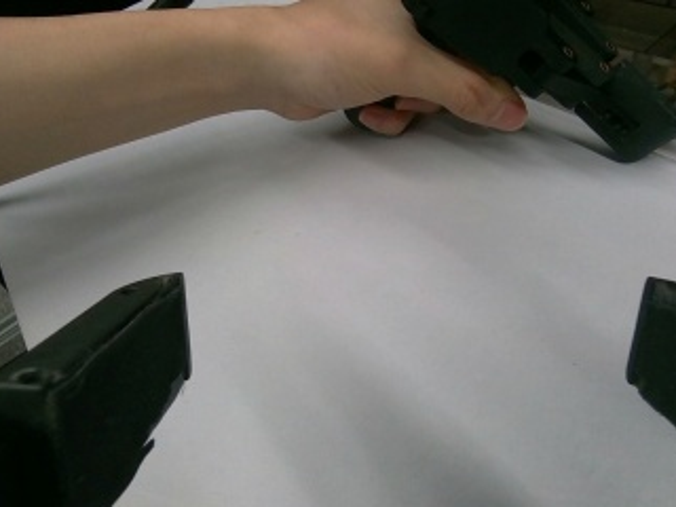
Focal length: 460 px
From this vantage point, how far off is point (514, 36) (centimeters)? Round it. Leave out the unit.
Answer: 18
Let me know how far beyond point (455, 320) point (273, 30) sits along the viewing direction. Measure in centimeters. Round it. Leave out the unit.
Answer: 4
What is the distance between the camera and point (664, 163) (centimeters)? Round it. Leave out the unit.
Answer: 19
Tell me how far into the scene point (410, 279) sits, measured from the camera. Measure in centimeters. Round it. Leave out the unit.
Answer: 19
What's the camera depth reading for point (117, 307) (centimeters)? Round it. Leave out the unit.
Answer: 7
Kindly provide the distance between point (664, 163) and point (410, 279). Measure in centimeters. Round it. Leave out the unit.
Answer: 12
